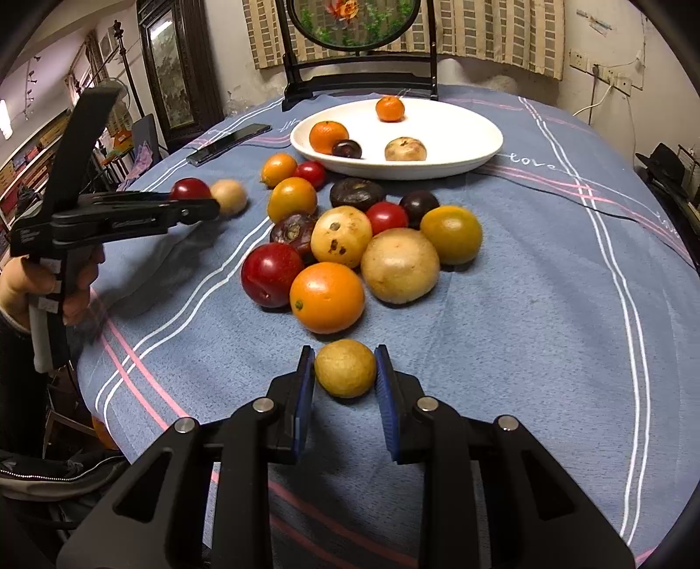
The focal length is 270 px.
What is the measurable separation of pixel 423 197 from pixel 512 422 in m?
0.164

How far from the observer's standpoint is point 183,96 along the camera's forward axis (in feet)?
3.679

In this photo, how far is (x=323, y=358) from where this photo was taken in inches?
4.32

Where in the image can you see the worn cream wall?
(613, 26)

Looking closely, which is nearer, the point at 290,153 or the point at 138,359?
the point at 138,359

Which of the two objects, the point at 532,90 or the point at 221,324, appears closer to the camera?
the point at 221,324

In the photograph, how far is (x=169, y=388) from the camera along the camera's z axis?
118mm

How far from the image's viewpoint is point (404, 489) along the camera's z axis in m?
0.087

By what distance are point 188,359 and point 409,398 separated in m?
0.130

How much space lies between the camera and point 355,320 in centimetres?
13.7

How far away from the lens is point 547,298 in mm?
137

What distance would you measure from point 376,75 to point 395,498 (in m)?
0.685

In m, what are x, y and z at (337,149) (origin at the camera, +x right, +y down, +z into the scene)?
(-0.009, -0.139, 0.249)

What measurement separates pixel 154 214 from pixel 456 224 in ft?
0.604

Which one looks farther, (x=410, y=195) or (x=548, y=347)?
(x=410, y=195)

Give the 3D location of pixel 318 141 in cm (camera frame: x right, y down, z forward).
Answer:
(-3.2, -16.2, 27.1)

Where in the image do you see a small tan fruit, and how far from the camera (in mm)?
(345, 367), 104 mm

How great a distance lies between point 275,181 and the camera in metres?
0.253

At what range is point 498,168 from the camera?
242 millimetres
